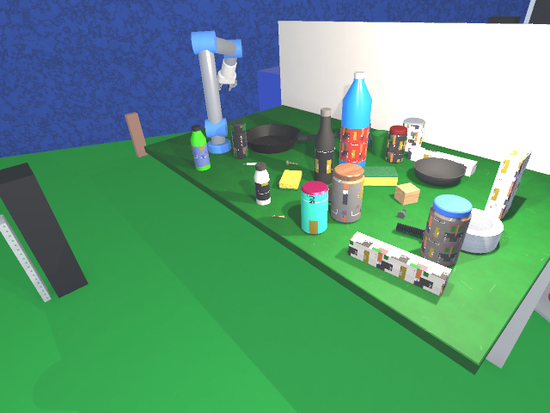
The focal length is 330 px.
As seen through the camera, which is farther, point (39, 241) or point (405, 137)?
point (39, 241)

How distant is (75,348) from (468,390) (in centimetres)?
180.0

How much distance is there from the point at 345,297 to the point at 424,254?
45.24 inches

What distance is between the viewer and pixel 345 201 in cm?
82.3

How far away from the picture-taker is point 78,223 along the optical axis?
255.8 cm

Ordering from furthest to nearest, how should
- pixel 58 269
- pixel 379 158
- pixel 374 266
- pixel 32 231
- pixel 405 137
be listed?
pixel 58 269 → pixel 32 231 → pixel 379 158 → pixel 405 137 → pixel 374 266

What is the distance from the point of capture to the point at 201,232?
7.783 feet

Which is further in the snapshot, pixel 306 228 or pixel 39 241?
pixel 39 241

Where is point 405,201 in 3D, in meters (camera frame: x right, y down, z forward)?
(0.363, -0.013, 0.916)

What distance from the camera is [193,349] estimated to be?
5.180 ft

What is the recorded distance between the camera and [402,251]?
2.270ft

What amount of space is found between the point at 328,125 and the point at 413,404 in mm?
1165

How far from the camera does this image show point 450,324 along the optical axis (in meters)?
0.59

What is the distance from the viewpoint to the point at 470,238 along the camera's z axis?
730 mm

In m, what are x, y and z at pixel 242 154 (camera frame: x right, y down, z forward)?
(-0.120, -0.194, 1.230)

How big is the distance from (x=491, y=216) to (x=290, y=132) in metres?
0.83

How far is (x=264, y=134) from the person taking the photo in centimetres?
142.3
